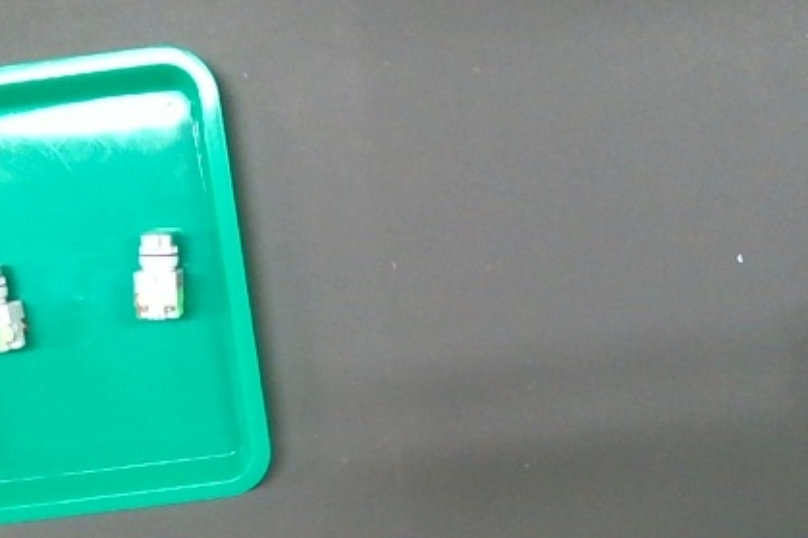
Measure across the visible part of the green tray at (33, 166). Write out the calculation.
Real size ≈ 33.1 cm
Edges: (25, 64), (88, 511)
Size in pixels = √((88 − 25)² + (511 − 64)²) = 451 px
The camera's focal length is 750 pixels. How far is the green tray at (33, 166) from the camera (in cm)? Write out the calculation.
Depth = focal length × real size / size in pixels = 750 × 33.1 / 451 = 55.0 cm
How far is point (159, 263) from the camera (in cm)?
53.9
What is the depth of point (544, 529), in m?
0.621
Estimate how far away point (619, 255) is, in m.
0.571
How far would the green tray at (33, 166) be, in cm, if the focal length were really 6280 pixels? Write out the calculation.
Depth = focal length × real size / size in pixels = 6280 × 33.1 / 451 = 460.9 cm
